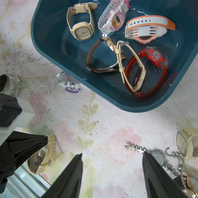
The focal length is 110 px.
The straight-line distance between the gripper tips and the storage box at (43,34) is 227 mm.
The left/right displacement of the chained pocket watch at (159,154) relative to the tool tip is 79 mm right.
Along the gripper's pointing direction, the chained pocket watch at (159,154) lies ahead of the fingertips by 64 mm.
